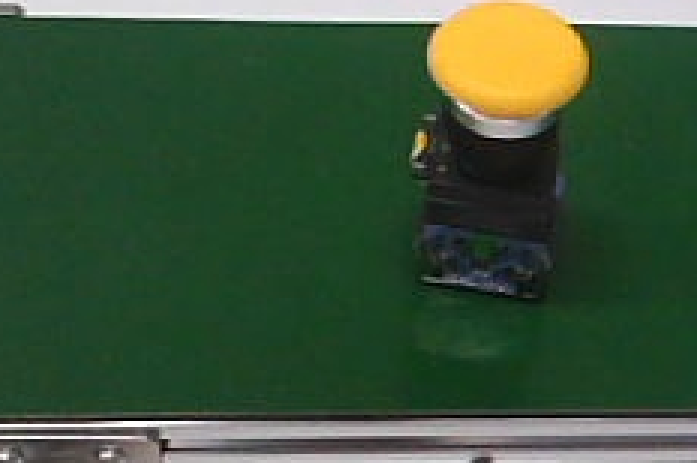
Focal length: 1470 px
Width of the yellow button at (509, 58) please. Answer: 3.7 cm
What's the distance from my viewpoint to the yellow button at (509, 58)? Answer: 33.9 cm
